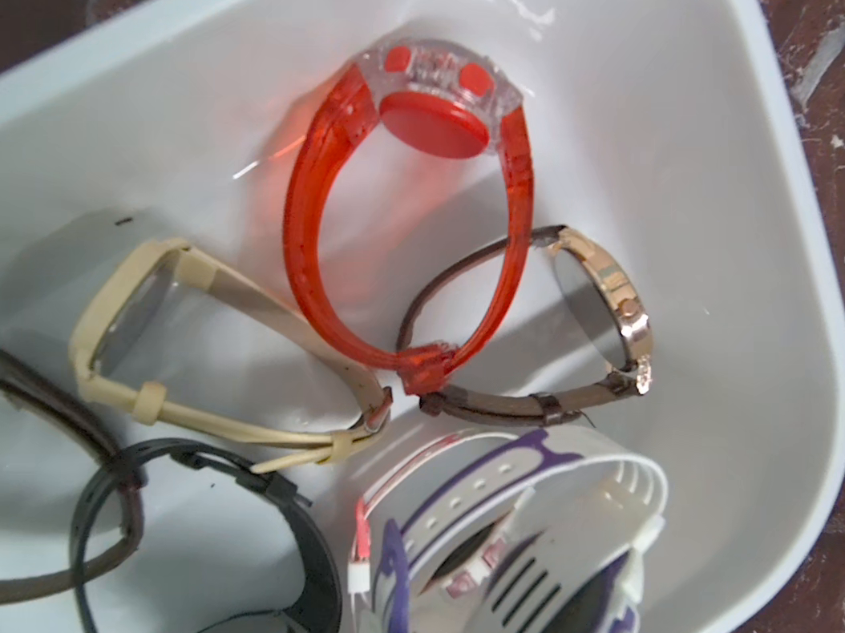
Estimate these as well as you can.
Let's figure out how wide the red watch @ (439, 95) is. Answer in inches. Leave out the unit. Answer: 2.5
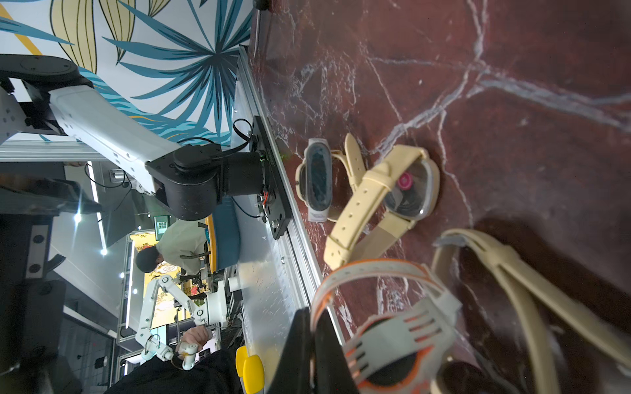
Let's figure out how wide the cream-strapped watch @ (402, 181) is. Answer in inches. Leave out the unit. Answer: 1.5
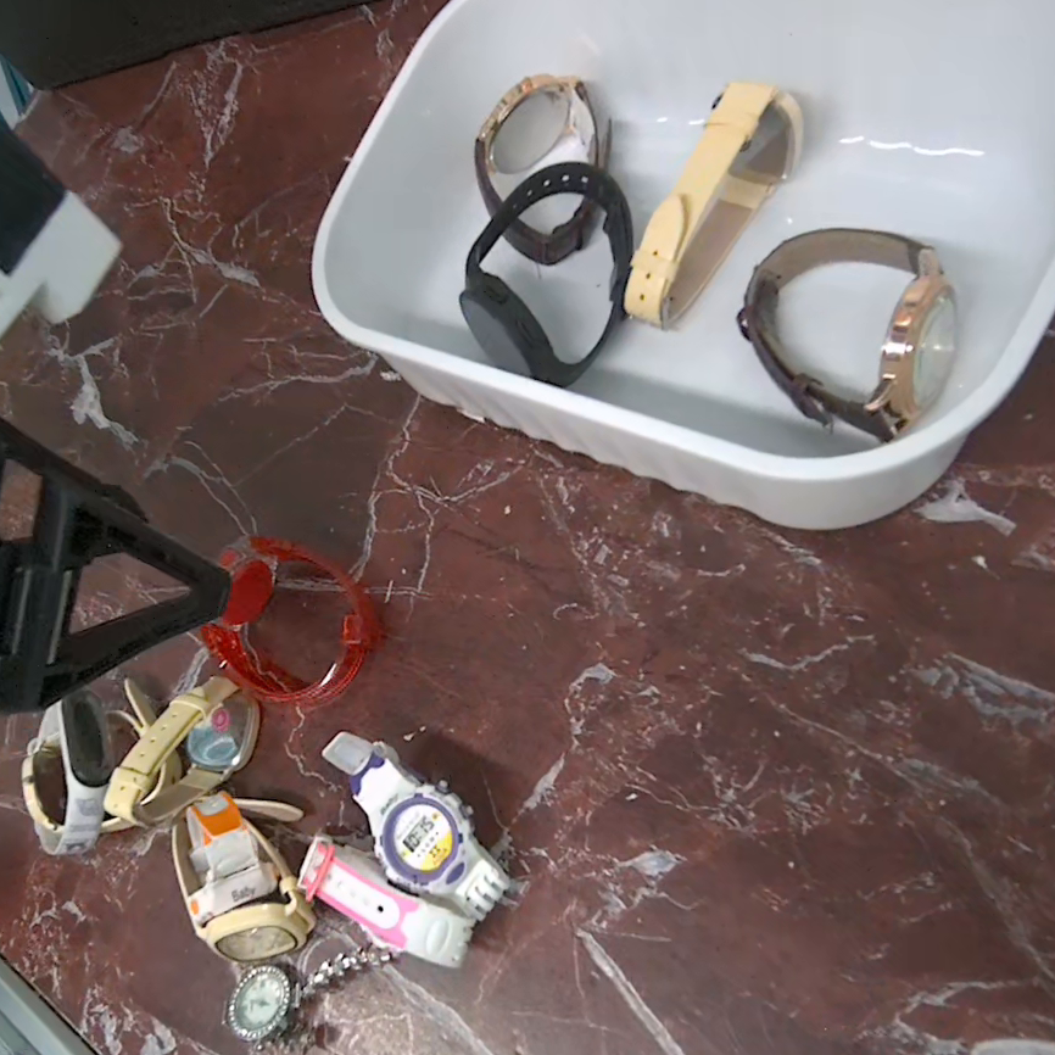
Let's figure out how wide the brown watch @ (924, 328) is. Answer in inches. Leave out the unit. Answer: 2.8
